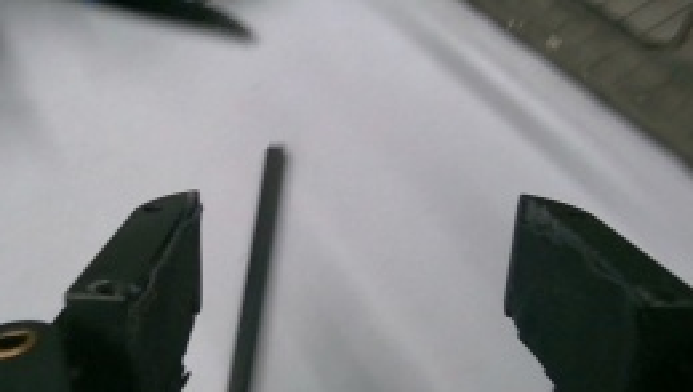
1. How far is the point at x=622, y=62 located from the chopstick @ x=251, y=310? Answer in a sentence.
Going straight from the point at x=622, y=62 to the chopstick @ x=251, y=310 covers 0.138 m.
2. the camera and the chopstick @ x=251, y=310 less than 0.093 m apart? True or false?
false
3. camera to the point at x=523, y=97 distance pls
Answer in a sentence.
Looking through the camera, the point at x=523, y=97 is about 0.209 m away.
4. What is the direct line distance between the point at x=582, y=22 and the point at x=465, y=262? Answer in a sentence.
The point at x=582, y=22 and the point at x=465, y=262 sit about 0.088 m from each other.
